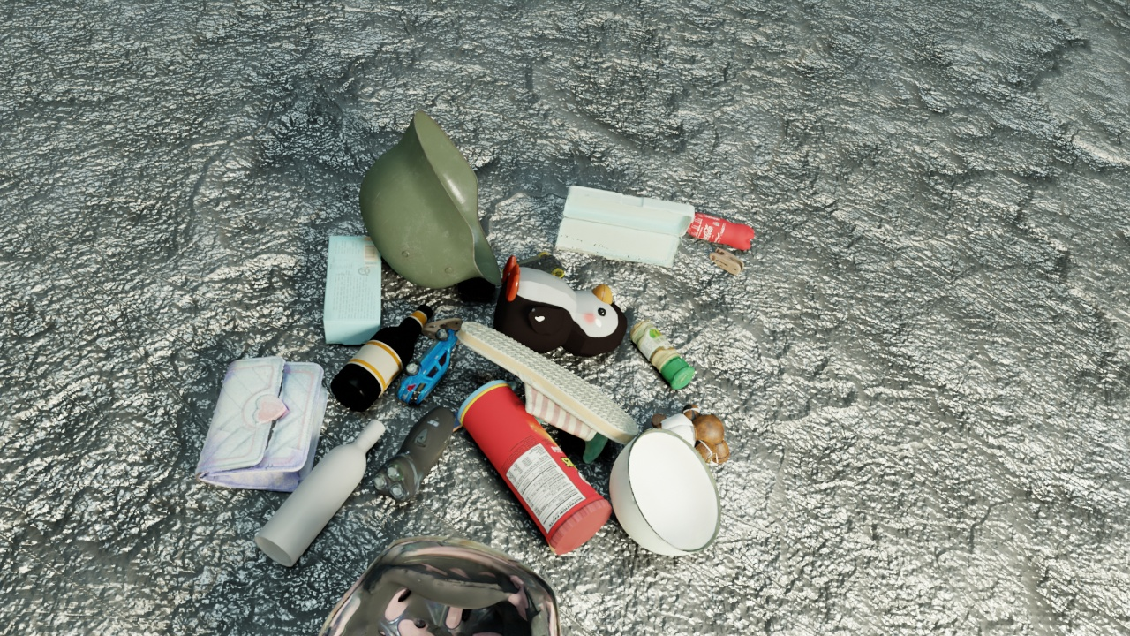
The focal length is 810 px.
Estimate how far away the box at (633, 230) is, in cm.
127.0
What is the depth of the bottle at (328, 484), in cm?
94.8
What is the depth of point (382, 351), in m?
1.055
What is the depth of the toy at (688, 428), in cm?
107.5
